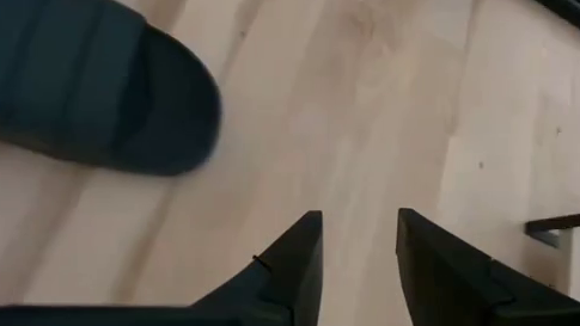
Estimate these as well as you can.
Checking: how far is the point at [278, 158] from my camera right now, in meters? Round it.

approximately 0.28m

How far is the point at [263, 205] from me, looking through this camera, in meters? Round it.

approximately 0.27m

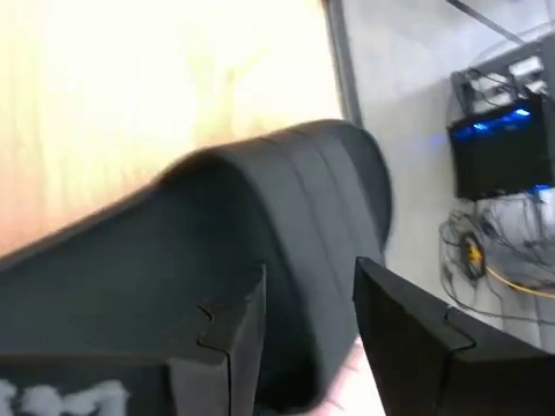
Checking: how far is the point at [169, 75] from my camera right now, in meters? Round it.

approximately 0.17m

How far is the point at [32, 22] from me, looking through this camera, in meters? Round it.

approximately 0.14m

